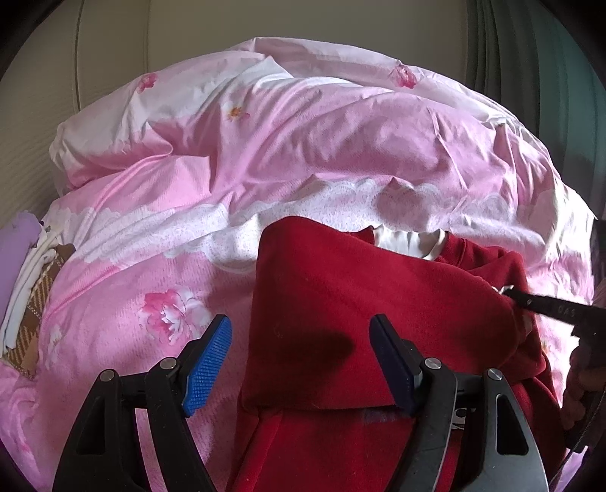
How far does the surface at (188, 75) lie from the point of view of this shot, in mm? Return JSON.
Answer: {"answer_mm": 340}
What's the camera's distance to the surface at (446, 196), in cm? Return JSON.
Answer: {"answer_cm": 25.2}
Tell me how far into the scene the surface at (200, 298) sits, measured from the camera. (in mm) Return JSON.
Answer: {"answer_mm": 203}
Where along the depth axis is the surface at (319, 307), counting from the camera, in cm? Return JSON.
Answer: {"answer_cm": 14.6}
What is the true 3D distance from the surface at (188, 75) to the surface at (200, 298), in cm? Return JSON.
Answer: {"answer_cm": 47.2}
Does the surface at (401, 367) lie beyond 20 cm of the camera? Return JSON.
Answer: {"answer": false}
